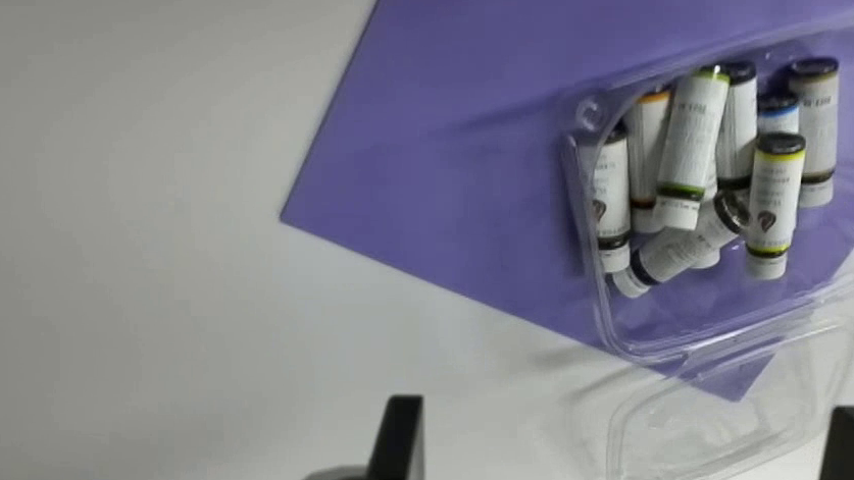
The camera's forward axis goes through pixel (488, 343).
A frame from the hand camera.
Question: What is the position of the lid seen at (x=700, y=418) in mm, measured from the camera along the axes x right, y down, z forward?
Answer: (143, 51, 506)

